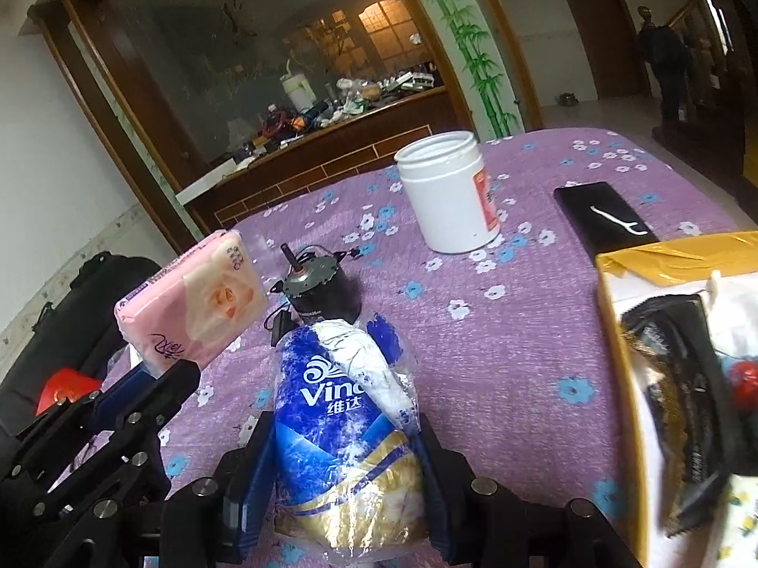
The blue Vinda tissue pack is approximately 1.7 inches in width.
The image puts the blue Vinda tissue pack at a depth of 3.6 inches.
